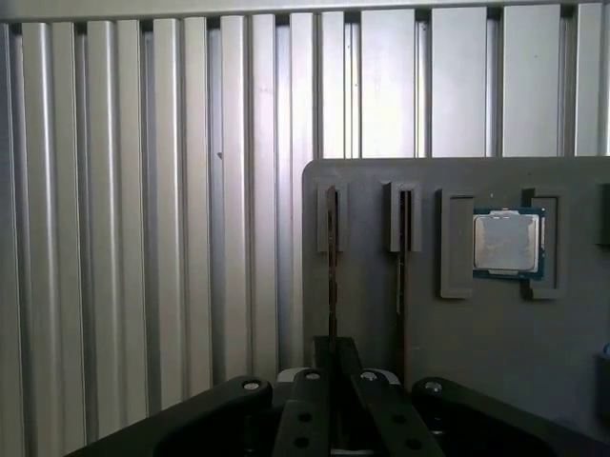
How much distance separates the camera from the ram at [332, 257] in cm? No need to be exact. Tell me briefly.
About 20cm from the camera.

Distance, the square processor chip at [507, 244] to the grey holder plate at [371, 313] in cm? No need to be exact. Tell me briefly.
roughly 8cm

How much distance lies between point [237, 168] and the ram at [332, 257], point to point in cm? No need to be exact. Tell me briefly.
About 7cm.

